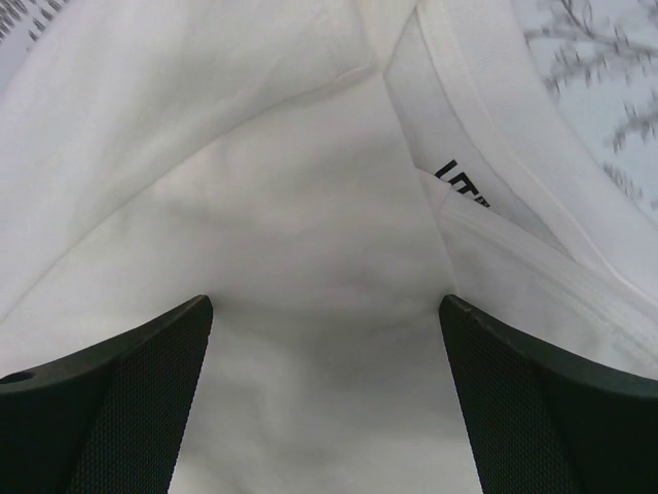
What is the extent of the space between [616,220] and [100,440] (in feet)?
0.520

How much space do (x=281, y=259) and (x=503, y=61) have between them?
0.327 ft

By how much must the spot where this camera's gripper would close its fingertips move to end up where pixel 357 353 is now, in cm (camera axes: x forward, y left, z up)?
(0.5, -1.2, -2.0)

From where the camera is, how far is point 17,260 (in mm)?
158

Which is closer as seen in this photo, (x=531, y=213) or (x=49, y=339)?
(x=531, y=213)

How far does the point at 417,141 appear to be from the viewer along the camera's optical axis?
14.0 centimetres

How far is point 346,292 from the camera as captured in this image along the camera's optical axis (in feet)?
0.478

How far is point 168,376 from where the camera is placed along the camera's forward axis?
108mm

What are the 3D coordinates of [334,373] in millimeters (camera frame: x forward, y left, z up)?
(158, -2, -48)

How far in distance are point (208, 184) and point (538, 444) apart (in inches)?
4.79

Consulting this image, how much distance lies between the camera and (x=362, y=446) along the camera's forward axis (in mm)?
164

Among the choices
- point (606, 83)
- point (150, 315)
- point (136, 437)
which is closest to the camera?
point (136, 437)

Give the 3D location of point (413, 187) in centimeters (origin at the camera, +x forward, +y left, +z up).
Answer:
(13.7, -2.9, 2.2)

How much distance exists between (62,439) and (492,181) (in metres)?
0.135

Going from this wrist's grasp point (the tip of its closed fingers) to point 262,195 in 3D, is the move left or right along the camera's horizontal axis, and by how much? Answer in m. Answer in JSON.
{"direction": "left", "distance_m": 0.022}

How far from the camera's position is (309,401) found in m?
0.163

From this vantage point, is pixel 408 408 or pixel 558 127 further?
pixel 408 408

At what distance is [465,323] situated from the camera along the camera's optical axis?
122 millimetres

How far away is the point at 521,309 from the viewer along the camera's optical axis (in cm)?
14.5

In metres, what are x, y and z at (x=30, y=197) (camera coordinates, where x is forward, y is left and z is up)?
(0.152, 0.114, 0.021)

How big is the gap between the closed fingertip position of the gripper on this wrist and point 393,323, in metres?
0.026

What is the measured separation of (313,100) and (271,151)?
0.022 meters

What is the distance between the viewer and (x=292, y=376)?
161 millimetres

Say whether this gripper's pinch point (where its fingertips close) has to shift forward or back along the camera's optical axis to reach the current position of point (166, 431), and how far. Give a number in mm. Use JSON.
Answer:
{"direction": "back", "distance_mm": 43}

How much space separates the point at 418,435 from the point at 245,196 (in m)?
0.114

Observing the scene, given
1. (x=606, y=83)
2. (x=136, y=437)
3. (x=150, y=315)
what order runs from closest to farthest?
(x=136, y=437)
(x=606, y=83)
(x=150, y=315)
